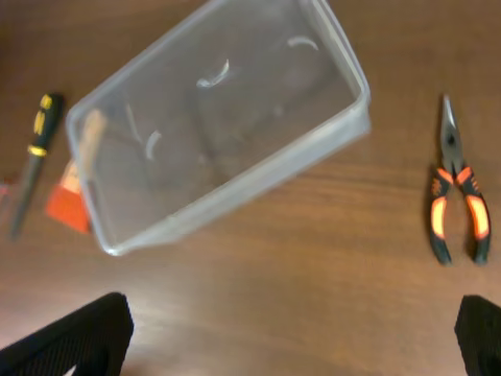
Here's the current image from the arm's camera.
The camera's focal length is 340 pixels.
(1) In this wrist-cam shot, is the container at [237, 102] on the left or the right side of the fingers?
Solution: Left.
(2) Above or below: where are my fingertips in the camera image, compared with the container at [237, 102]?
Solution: Below.
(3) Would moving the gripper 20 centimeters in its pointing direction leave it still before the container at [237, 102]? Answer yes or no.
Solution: Yes.
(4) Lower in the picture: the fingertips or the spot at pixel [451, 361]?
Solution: The spot at pixel [451, 361].
